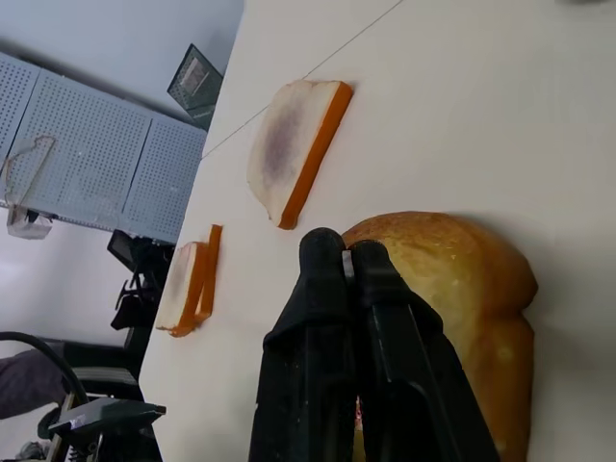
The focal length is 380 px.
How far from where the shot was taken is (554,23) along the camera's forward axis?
13.7 centimetres

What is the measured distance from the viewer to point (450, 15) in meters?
0.189

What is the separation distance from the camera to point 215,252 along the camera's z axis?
430 mm

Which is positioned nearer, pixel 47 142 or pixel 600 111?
pixel 600 111

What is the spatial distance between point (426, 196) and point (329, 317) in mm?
117

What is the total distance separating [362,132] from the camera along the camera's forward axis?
0.764 ft

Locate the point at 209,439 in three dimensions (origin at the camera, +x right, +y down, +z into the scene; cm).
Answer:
(-8.0, 17.2, 30.8)

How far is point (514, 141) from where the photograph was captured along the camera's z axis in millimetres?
137

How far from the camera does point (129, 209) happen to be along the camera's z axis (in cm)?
142.5

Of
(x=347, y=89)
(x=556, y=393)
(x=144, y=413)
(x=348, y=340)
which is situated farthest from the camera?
(x=347, y=89)

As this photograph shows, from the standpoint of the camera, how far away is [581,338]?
0.102 m

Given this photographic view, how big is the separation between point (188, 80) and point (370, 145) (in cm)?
98.7

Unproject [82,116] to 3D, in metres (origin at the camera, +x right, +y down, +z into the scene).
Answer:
(-0.805, -0.412, 1.335)

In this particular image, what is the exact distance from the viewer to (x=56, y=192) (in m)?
1.307

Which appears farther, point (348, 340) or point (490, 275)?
point (490, 275)

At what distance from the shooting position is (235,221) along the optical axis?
40.6cm

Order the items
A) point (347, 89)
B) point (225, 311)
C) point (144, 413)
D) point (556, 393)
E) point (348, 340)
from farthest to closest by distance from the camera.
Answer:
1. point (225, 311)
2. point (347, 89)
3. point (144, 413)
4. point (556, 393)
5. point (348, 340)

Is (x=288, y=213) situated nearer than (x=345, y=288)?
No

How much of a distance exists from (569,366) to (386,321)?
2.85 inches

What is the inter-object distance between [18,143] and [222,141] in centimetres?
109.2

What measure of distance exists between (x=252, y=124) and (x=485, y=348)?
15.58 inches

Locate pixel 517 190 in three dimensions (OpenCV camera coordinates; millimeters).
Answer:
(74, -14, 131)

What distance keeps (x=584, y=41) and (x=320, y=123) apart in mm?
158
